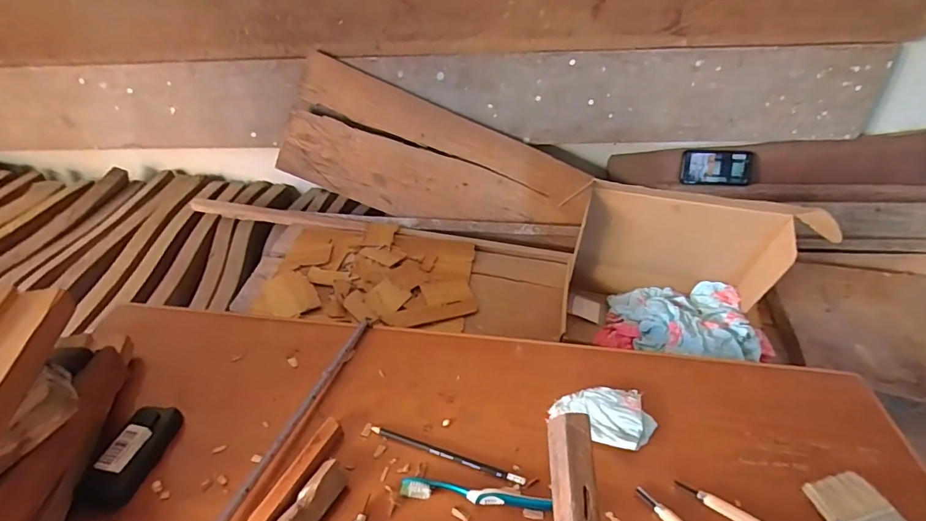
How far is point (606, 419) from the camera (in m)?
0.532
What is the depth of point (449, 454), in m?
0.506
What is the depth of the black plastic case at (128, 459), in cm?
49.3
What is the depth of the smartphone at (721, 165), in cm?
111.3
